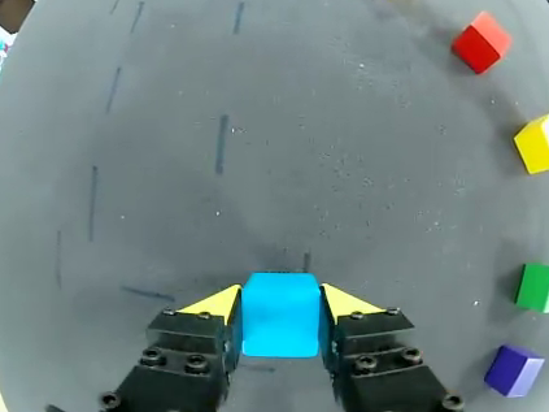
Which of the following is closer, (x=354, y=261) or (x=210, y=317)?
(x=210, y=317)

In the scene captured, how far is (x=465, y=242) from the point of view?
0.132 metres

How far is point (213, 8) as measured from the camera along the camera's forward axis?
0.150m

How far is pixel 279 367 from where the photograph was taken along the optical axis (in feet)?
0.435

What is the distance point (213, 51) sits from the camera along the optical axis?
0.482 feet

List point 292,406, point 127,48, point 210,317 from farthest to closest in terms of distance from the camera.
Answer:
point 127,48
point 292,406
point 210,317

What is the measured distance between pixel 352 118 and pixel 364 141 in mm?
14

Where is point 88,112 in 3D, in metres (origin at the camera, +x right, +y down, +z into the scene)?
(-0.129, -0.062, 0.149)

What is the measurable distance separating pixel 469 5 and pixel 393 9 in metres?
0.089

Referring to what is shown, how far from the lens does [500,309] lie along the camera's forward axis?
0.126 m

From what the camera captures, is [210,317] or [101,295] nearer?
[210,317]

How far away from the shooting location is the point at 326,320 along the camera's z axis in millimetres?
90

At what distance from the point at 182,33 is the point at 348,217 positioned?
0.158 meters

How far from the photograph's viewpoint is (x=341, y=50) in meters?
0.143

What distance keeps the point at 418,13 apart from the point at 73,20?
0.301 metres

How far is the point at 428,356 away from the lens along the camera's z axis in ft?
0.420

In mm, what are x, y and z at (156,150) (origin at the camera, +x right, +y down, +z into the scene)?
(-68, -31, 144)

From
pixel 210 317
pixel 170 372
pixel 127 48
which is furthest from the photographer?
pixel 127 48

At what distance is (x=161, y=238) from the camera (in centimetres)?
14.0

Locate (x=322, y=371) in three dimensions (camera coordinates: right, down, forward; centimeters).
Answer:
(2.6, 9.3, 13.1)

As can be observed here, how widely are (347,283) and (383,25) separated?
0.540ft

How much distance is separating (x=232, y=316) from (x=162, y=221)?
75mm
